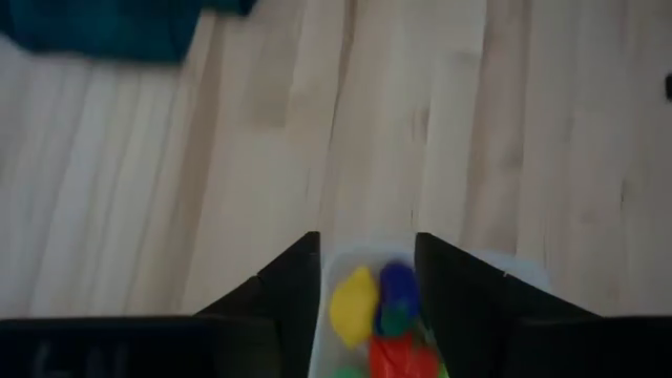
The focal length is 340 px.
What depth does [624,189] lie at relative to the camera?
319 millimetres

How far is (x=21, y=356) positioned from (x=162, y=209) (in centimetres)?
32.4

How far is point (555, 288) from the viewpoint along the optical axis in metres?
0.304

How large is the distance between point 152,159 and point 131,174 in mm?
26

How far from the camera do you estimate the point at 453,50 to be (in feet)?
1.121

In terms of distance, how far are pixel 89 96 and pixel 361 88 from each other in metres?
0.282

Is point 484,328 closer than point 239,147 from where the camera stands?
Yes

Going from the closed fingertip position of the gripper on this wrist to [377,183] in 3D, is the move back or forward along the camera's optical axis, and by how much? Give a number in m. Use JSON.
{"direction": "forward", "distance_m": 0.214}

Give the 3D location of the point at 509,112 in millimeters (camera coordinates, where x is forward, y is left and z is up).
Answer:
(330, -168, 78)

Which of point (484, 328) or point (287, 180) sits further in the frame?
point (287, 180)

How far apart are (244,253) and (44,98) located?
0.270 meters

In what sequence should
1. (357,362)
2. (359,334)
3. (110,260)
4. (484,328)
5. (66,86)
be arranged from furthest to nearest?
(66,86) > (110,260) > (357,362) > (359,334) > (484,328)

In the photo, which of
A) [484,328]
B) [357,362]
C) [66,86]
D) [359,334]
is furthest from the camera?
[66,86]

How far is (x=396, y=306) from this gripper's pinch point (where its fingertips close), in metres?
0.159

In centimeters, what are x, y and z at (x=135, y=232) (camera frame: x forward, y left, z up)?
(32.5, 19.5, -3.9)

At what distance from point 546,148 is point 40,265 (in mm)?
499

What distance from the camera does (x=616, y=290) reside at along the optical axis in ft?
0.992

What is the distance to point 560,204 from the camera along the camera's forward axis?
316 millimetres

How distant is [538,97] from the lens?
0.333 m

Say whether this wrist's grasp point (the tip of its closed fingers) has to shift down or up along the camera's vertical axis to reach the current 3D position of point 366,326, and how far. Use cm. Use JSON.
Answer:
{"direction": "down", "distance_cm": 8.5}

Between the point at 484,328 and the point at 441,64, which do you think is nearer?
the point at 484,328

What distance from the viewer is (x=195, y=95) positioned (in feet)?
1.130

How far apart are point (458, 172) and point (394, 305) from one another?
0.144 meters

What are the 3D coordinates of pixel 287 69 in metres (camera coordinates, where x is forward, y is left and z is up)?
(0.344, 0.052, 0.125)

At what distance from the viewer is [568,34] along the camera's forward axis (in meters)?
0.350

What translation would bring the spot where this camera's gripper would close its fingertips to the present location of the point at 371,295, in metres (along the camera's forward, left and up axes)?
(0.159, -0.016, -0.063)

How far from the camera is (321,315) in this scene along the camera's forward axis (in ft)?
1.005
